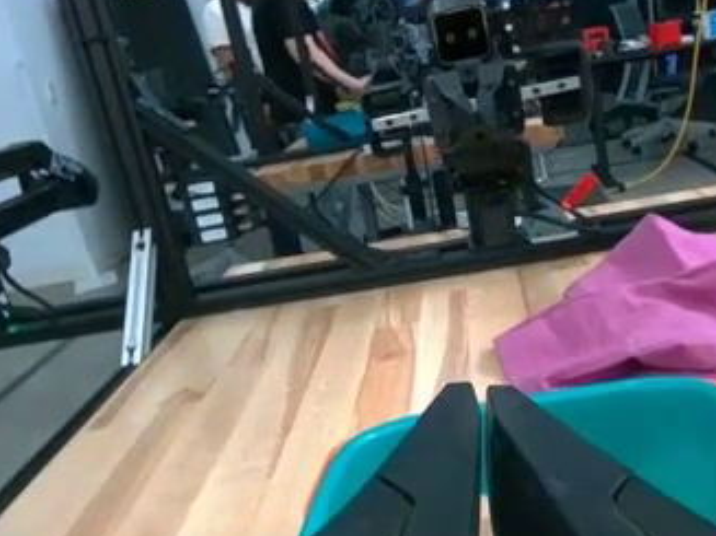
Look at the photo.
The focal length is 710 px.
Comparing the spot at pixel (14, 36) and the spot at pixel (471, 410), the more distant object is the spot at pixel (14, 36).
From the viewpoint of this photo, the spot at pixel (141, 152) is 0.767 meters away.
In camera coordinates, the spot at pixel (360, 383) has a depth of 0.562 meters.
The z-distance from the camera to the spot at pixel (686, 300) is 0.514 meters.
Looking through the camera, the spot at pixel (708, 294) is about 0.509 meters away.
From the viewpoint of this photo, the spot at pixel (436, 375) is 0.549 meters away.
